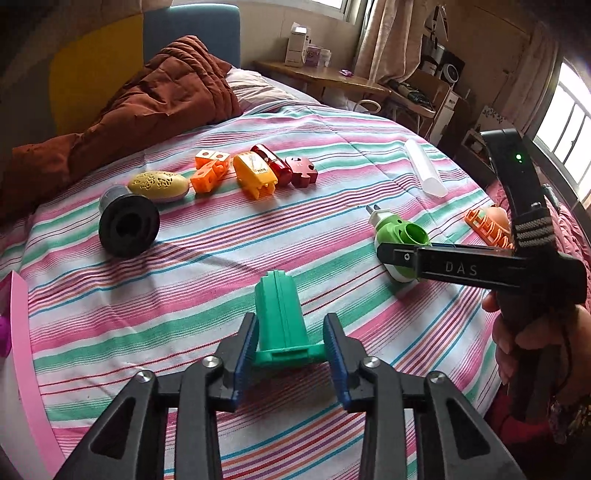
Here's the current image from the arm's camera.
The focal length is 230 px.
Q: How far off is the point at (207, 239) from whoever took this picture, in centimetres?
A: roughly 19.6 cm
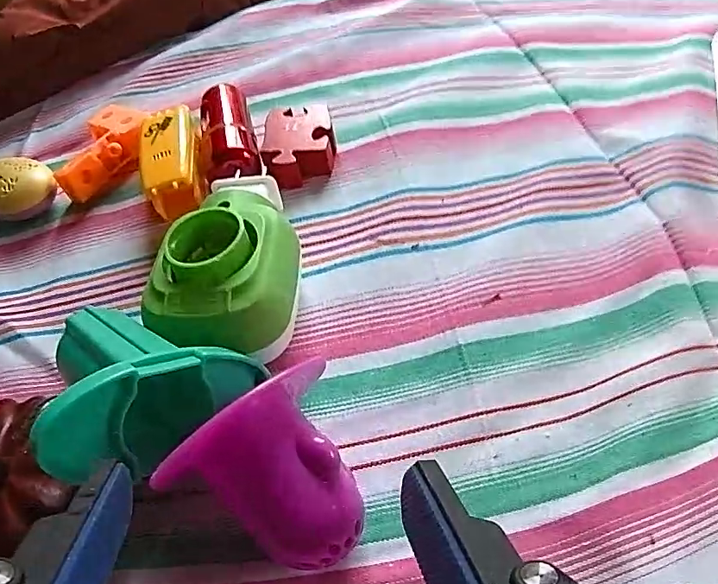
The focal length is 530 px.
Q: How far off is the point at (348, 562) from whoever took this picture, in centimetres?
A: roughly 13.3 cm
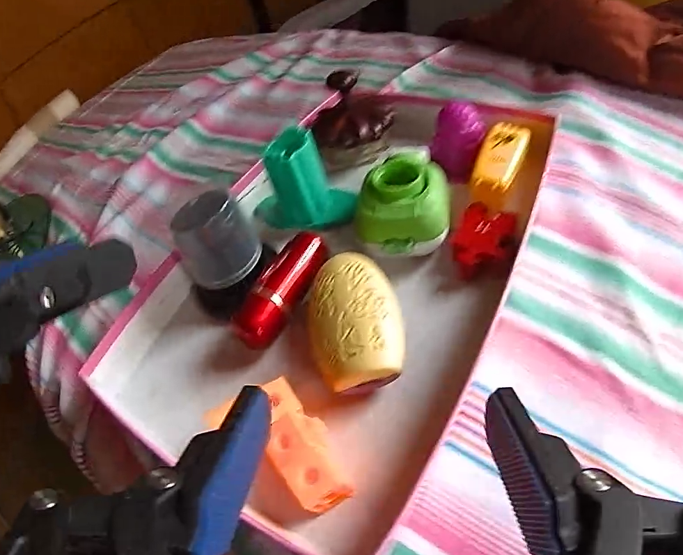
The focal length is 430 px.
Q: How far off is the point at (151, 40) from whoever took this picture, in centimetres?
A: roughly 92.2 cm
